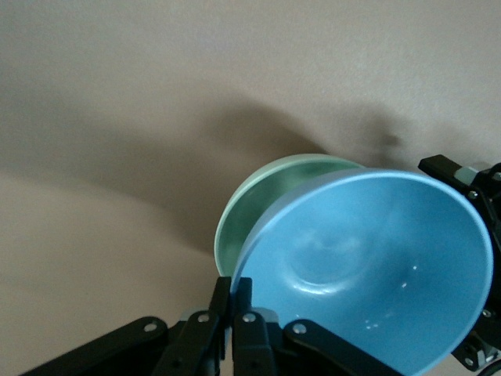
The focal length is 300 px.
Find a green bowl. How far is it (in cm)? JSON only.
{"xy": [254, 205], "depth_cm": 21.5}
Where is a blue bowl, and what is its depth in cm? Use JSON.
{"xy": [368, 267], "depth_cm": 18.9}
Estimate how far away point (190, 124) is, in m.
0.223
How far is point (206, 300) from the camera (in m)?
0.294
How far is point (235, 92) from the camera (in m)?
0.216
